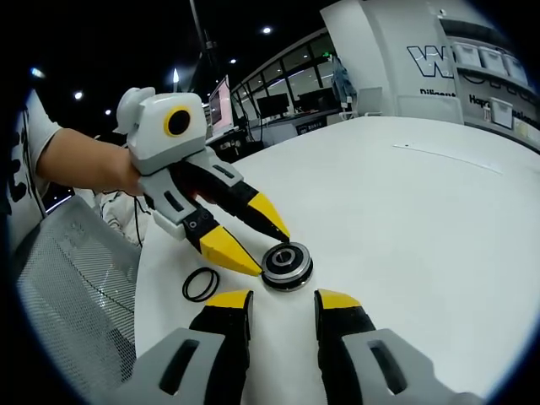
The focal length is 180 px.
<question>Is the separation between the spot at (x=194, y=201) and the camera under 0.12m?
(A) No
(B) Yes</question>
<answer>A</answer>
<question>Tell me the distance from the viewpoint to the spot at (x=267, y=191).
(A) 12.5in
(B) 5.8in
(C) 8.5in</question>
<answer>A</answer>
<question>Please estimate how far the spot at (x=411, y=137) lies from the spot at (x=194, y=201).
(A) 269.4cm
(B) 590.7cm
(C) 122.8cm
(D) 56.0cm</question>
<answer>D</answer>
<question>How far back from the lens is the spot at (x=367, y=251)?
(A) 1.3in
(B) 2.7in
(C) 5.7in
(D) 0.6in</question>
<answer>C</answer>
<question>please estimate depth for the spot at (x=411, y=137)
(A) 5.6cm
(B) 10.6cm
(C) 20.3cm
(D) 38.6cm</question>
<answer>D</answer>
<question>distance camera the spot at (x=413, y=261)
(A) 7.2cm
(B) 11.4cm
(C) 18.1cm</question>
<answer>B</answer>
